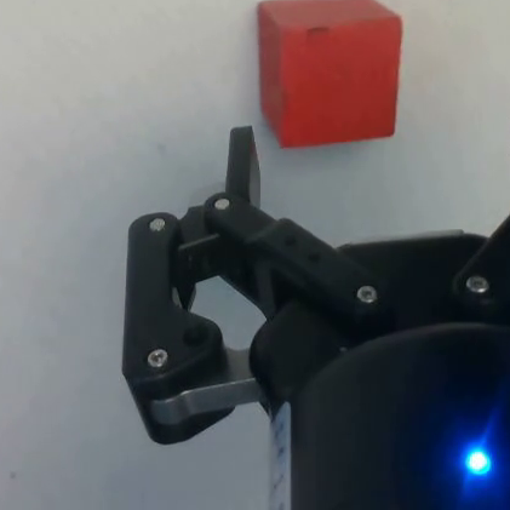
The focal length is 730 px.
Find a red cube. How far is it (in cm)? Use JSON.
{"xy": [330, 50], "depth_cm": 28.8}
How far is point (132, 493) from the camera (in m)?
0.438
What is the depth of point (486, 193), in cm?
39.7
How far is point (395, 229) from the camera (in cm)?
39.5
